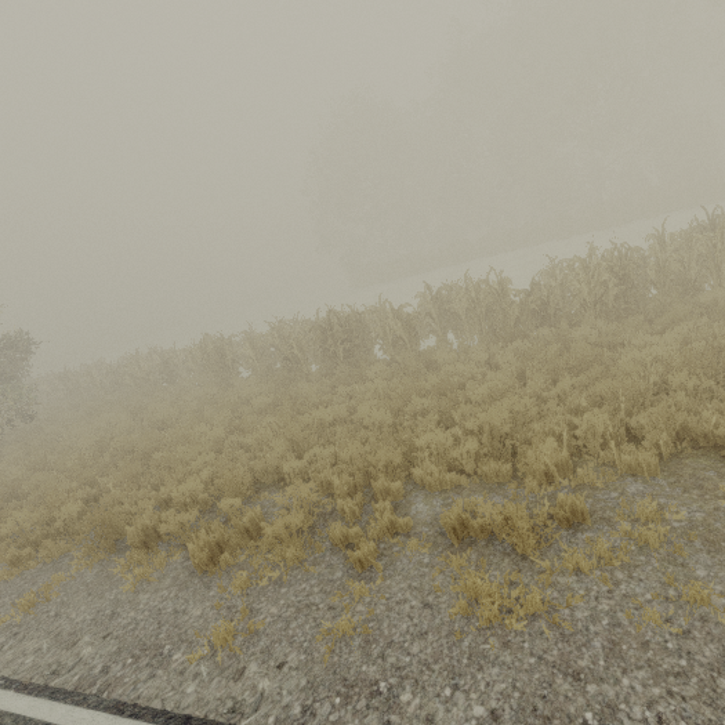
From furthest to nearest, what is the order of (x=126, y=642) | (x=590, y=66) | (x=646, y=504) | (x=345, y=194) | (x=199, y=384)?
(x=345, y=194) → (x=590, y=66) → (x=199, y=384) → (x=126, y=642) → (x=646, y=504)

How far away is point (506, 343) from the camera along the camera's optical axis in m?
10.4

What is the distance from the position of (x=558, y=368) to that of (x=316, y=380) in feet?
23.2

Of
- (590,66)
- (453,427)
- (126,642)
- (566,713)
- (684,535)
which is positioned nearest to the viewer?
(566,713)

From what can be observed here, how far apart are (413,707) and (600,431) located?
3.92 metres

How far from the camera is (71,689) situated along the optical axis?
4353 millimetres

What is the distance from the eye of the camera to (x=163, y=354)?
70.3 ft

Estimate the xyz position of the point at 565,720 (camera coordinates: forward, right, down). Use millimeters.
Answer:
(2682, 1332, 2344)

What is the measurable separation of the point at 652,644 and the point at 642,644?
0.21ft

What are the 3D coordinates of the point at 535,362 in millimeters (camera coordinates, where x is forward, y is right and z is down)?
(8158, 3274, 12)

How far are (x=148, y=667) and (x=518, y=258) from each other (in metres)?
30.2

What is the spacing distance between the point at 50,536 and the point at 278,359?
28.8 ft

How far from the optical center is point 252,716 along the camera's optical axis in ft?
11.3

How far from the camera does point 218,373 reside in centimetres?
1620

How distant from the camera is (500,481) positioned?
18.3ft

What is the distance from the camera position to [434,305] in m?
13.4

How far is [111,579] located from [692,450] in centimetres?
783

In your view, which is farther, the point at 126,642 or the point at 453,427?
the point at 453,427

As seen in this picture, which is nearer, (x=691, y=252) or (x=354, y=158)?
(x=691, y=252)

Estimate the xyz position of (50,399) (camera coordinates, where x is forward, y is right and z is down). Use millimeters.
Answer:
(25759, -17332, 2168)

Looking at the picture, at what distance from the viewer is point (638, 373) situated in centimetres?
669

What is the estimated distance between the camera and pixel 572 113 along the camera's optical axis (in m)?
33.0

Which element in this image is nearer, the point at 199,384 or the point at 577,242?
the point at 199,384
